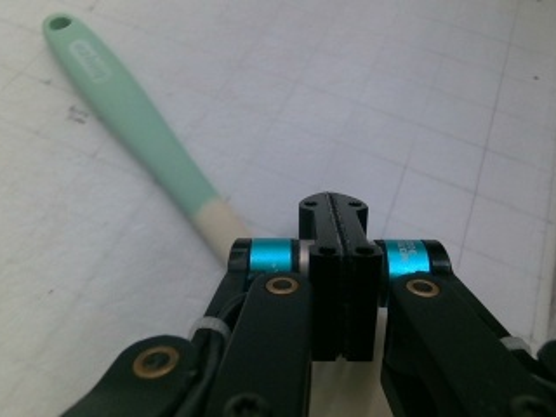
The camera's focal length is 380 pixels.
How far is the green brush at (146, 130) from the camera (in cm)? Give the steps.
Real size: about 1.5 cm
Opposite edges: (127, 146), (162, 118)
Size in pixels = sqrt((162 - 127)^2 + (146 - 118)^2) = 45 px
Depth = focal length * real size / size in pixels = 380 * 1.5 / 45 = 12.7 cm
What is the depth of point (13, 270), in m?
0.107
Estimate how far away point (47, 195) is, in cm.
11.8
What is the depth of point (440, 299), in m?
0.065
